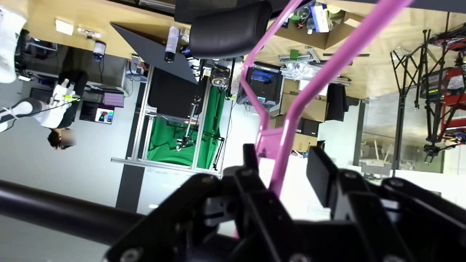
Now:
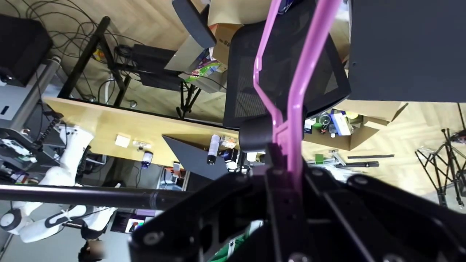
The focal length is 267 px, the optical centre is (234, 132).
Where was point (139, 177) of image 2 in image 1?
[103, 65]
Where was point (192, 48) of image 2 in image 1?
out of view
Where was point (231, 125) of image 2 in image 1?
[183, 20]
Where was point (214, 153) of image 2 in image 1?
[173, 50]
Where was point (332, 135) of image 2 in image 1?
[309, 31]
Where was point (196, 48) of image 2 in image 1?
out of view
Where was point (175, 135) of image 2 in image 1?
[126, 24]
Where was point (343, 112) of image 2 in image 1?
[324, 6]
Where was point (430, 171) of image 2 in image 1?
[399, 73]
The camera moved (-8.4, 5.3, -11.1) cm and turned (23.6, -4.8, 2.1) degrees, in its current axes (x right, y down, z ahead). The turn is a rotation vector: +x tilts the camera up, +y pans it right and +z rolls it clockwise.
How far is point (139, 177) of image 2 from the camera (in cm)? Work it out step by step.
Match in image 1: (103, 65)
Lens distortion: small
Without the rotation = (103, 65) rotated by (-23.6, 4.8, -2.1) degrees = (131, 181)
Shift in x = 131 - 139 = -8 px, too small to triangulate
Estimated depth ≈ 405.0 cm
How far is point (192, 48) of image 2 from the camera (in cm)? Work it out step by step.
Match in image 1: out of view, so can't triangulate
Estimated depth ≈ 165.5 cm
